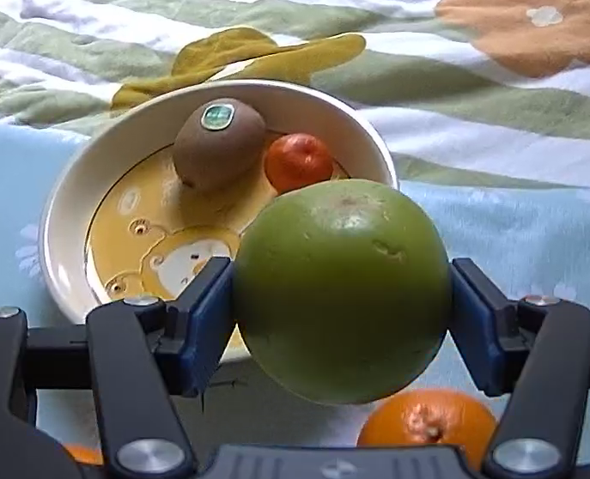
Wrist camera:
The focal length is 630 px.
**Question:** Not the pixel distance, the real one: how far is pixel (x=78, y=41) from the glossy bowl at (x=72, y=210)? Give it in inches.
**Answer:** 23.6

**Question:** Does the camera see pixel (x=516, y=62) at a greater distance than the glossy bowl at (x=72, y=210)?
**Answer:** yes

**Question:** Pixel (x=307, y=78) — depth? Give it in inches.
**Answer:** 27.8

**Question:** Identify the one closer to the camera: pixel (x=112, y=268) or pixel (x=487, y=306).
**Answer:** pixel (x=487, y=306)

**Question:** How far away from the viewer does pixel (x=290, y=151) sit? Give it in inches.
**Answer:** 14.0

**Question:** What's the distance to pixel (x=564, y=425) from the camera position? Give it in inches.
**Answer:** 2.6

